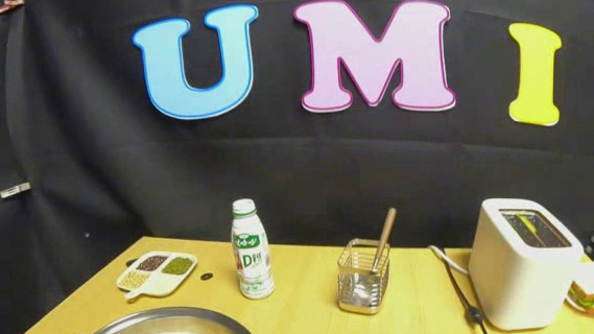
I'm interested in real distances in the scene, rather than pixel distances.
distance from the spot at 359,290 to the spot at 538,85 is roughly 0.75 m
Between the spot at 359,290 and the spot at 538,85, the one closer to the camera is the spot at 359,290.
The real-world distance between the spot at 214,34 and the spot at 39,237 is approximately 0.94 m.
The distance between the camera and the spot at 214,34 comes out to 0.77 m.
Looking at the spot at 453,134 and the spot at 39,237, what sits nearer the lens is the spot at 453,134.
